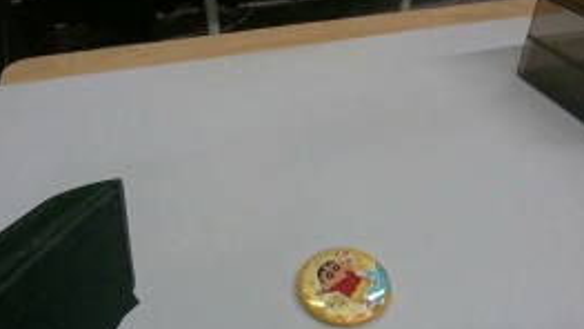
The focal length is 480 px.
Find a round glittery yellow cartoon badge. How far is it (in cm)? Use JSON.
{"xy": [343, 285], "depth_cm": 22.7}
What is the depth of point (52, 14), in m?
1.784
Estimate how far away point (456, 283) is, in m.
0.236
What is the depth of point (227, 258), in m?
0.245
